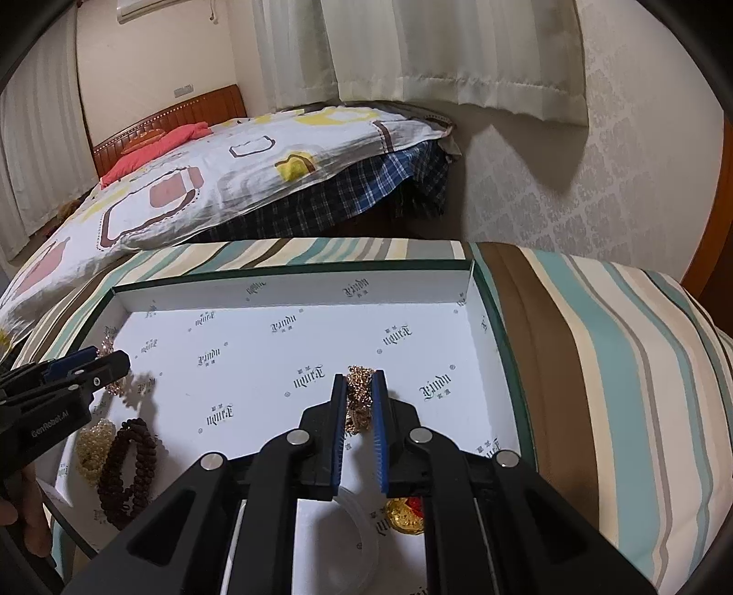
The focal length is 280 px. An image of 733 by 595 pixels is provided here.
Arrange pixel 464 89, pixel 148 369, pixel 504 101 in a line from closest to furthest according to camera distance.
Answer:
pixel 148 369 < pixel 504 101 < pixel 464 89

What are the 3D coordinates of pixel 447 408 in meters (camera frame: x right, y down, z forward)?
(0.047, 0.050, 0.136)

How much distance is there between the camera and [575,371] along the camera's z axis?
0.132 m

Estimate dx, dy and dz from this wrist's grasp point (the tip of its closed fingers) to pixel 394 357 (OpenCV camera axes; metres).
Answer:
(0.021, -0.011, 0.033)

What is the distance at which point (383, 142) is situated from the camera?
577 millimetres

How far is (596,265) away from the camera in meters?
0.237

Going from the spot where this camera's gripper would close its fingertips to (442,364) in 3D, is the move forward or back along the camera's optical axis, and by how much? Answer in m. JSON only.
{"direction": "forward", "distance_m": 0.025}

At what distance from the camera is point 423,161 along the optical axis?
626 millimetres

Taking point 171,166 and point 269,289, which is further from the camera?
point 171,166

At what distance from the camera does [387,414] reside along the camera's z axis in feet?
0.285

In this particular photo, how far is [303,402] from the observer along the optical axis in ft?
0.484

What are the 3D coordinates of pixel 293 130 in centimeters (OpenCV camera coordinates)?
(-16.8, -48.4, 61.1)

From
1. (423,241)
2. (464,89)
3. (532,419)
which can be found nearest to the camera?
(532,419)

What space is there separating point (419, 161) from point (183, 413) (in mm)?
684

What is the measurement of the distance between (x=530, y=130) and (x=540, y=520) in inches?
28.88

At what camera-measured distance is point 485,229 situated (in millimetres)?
762

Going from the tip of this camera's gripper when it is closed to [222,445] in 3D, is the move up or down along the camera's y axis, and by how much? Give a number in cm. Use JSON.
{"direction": "down", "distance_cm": 3.6}

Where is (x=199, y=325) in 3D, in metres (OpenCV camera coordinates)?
(-0.125, 0.009, 0.198)

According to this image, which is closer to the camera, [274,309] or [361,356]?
[361,356]

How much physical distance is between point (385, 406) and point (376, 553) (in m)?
0.067

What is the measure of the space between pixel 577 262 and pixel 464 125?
583 millimetres

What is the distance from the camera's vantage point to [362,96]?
72.9 centimetres

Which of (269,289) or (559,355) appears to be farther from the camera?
(269,289)

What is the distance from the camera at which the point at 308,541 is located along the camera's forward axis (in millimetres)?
94

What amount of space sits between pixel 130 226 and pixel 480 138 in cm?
85.6

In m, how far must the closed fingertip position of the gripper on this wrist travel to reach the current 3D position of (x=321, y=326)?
0.067

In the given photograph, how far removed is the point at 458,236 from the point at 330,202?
476 millimetres
